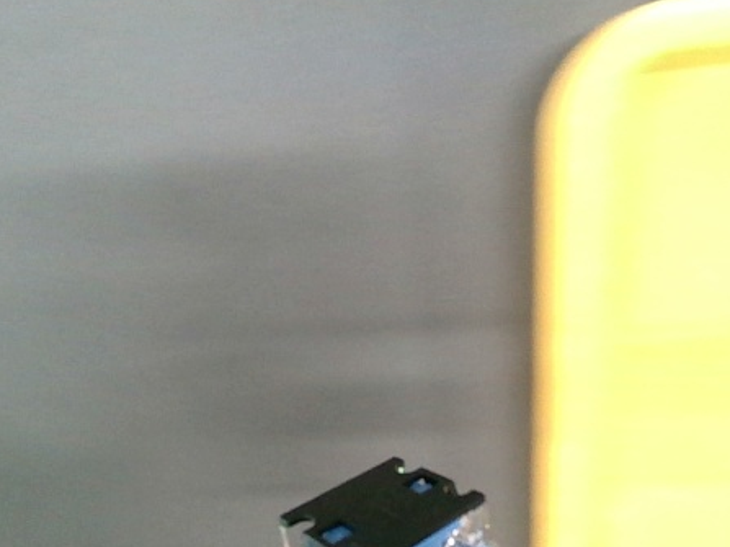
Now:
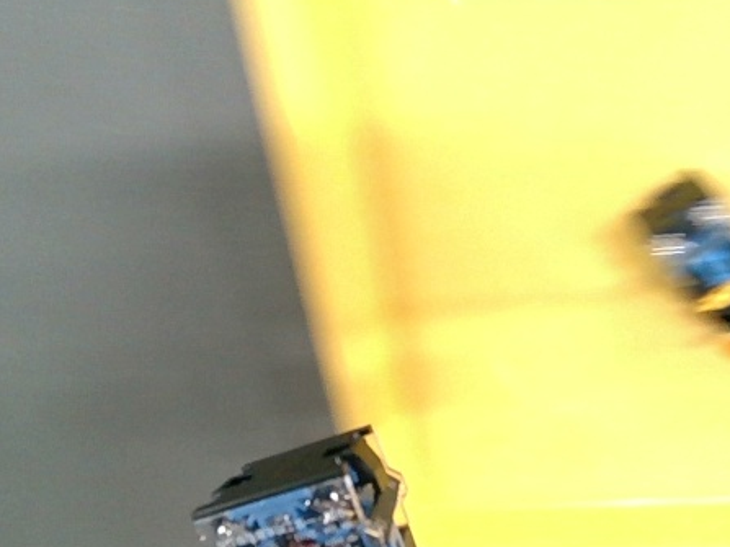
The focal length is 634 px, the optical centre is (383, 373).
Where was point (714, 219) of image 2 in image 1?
out of view
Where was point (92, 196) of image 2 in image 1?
[300, 300]
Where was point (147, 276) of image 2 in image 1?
[340, 379]
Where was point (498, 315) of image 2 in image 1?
[703, 434]
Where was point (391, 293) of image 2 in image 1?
[598, 408]
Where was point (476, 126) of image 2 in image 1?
[722, 257]
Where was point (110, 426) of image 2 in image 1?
[262, 520]
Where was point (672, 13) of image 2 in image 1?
out of view
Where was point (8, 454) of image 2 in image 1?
[144, 542]
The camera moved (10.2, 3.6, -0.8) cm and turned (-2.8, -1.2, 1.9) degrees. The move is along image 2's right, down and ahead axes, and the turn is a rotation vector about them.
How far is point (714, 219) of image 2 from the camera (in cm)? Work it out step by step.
Same point in image 1: out of view, so can't triangulate
Depth ≈ 23.6 cm
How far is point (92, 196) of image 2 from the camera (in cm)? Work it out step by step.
Same point in image 1: (300, 300)
Lens distortion: small
With the camera's turn undone = (300, 300) rotated by (2.8, 1.2, -1.9) degrees = (310, 271)
Shift in x = 310 − 92 = 218 px
Pixels from centre = 310 − 383 = -73 px
Depth = (focal length × move right − pixels from centre × move ahead) / shift = (634 × 10.2 − (-73) × (-0.8)) / 218 = (6466.8 − 58.4) / 218 = 6408.4 / 218 = 29.4 cm
